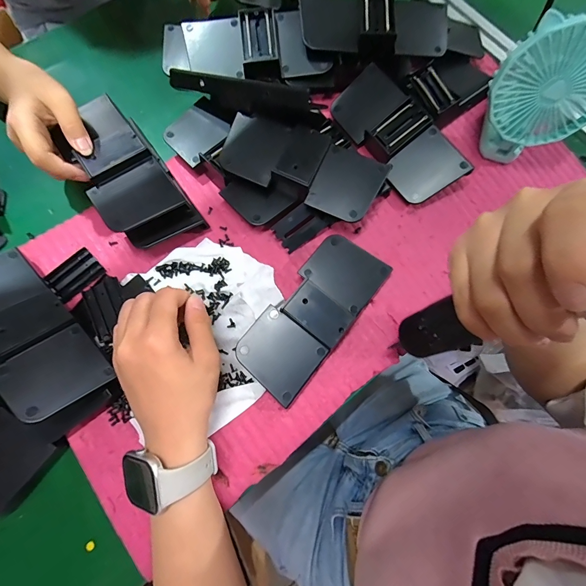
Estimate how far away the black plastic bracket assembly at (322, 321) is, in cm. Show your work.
Opposite edges: (364, 249), (258, 382)
Physical span ≈ 16.3 cm
Span in pixels = sqrt((364 - 258)^2 + (382 - 249)^2) = 170 px
Focal length ≈ 320 px
Depth = focal length * physical span / span in pixels = 320 * 16.3 / 170 = 30.7 cm
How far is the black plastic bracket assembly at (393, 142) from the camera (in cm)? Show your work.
Opposite edges: (351, 82), (444, 188)
Physical span ≈ 15.4 cm
Span in pixels = sqrt((444 - 351)^2 + (188 - 82)^2) = 141 px
Depth = focal length * physical span / span in pixels = 320 * 15.4 / 141 = 35.0 cm
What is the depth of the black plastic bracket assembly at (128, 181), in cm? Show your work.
Opposite edges: (80, 107), (171, 237)
Physical span ≈ 16.1 cm
Span in pixels = sqrt((171 - 80)^2 + (237 - 107)^2) = 159 px
Depth = focal length * physical span / span in pixels = 320 * 16.1 / 159 = 32.4 cm
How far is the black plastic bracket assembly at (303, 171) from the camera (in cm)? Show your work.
Opposite edges: (220, 168), (390, 168)
Physical span ≈ 17.2 cm
Span in pixels = 390 - 220 = 170 px
Depth = focal length * physical span / span in pixels = 320 * 17.2 / 170 = 32.4 cm
